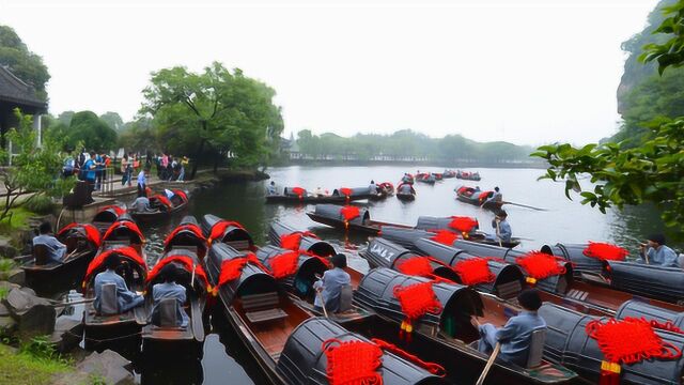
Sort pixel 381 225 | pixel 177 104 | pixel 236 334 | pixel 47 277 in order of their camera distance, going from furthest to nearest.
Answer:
pixel 177 104 > pixel 381 225 > pixel 47 277 > pixel 236 334

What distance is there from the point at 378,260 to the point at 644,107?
48.2m

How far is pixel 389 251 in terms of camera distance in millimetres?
12992

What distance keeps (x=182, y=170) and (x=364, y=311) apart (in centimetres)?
2915

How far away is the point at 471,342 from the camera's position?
8406 mm

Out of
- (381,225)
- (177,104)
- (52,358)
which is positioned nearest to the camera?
(52,358)

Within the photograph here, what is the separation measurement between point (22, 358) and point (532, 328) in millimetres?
7744

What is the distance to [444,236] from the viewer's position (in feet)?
50.6

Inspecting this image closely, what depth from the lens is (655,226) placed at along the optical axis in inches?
1077

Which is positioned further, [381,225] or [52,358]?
[381,225]

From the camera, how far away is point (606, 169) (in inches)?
107

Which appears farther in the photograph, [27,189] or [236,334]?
[27,189]

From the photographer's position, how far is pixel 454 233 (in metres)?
17.8

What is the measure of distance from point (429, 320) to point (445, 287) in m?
0.78

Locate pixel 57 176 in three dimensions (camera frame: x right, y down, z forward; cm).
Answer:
(-976, -53, 1471)

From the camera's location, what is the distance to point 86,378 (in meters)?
6.04

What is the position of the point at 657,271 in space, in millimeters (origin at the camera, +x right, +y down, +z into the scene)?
(7976, 1984, 10844)

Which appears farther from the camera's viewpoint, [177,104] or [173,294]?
[177,104]

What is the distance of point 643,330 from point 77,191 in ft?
62.2

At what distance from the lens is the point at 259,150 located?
42.4 m

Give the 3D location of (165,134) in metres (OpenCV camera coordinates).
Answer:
(-17.48, -5.76, 42.44)

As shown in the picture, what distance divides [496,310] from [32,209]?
1629 centimetres

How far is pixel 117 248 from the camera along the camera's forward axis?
35.1 feet
